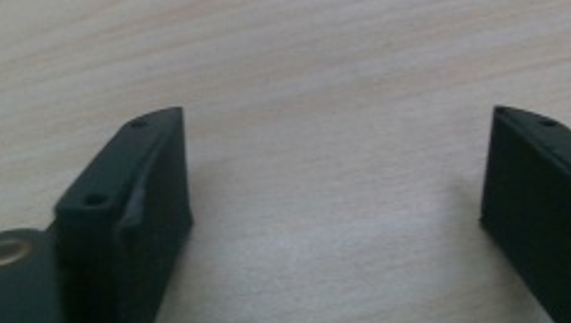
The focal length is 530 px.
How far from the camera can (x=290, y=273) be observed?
0.106m

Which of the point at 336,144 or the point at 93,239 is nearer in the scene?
the point at 93,239

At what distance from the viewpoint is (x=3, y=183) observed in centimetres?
11.5

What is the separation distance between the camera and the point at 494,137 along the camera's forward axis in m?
0.089

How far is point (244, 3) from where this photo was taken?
0.136 m

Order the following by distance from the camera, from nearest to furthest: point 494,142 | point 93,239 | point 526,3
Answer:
point 93,239
point 494,142
point 526,3

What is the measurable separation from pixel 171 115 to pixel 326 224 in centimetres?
4.1

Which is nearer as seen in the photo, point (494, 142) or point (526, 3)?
point (494, 142)

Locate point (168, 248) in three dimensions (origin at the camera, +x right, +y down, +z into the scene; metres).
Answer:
(-0.018, 0.013, 0.083)

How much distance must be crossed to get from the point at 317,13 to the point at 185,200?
2.45 inches

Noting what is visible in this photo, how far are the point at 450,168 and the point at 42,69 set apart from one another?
0.327 feet

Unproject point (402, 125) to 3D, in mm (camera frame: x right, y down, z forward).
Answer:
(27, -9, 121)

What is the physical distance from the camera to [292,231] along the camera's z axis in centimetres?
11.0

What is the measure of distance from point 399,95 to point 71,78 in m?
0.079

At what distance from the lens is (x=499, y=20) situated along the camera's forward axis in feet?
0.439

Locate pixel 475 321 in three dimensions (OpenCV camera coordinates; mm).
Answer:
(36, 30, 102)

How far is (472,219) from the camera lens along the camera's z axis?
0.364 ft

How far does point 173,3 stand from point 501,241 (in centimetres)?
9.7

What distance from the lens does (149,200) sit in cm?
7.4

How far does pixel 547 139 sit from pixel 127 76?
9.3 centimetres

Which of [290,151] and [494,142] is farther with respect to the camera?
[290,151]

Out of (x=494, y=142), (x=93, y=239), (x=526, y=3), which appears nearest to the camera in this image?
(x=93, y=239)

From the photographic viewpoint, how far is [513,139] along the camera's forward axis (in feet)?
0.275
